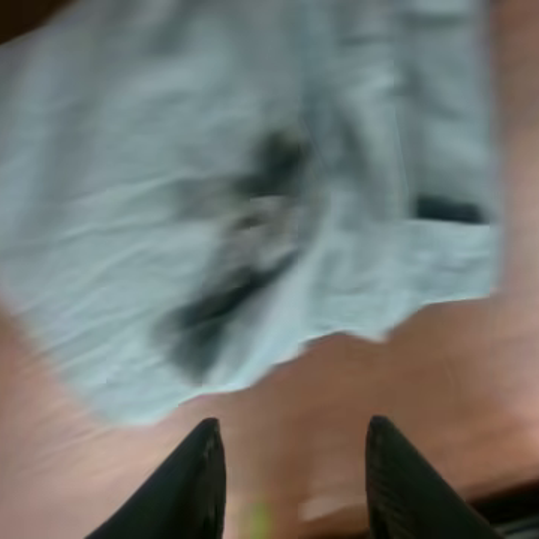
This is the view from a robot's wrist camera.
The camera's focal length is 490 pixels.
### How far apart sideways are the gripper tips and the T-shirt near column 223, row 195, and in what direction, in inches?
1.2 inches to the left

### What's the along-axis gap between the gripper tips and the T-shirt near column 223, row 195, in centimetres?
12.0 centimetres

